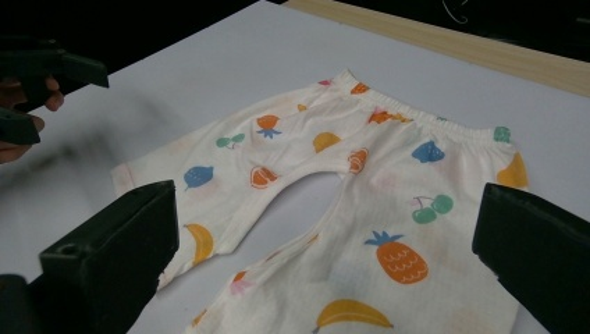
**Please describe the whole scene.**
A small pair of white pants with a colorful fruit print is spread out on a pale tabletop. Dark gripper jaws reach in from the lower left and right, and a hand with another dark gripper shows at the left edge. The background beyond the table is mostly dark, with a light wood-colored strip along the back.

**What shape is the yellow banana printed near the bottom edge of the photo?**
Crescent

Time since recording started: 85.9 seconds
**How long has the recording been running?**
The recording has been running for 85.9 seconds.

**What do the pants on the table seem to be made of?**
Cotton

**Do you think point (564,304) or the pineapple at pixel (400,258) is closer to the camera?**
point (564,304)

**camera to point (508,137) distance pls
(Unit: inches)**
9.6 inches

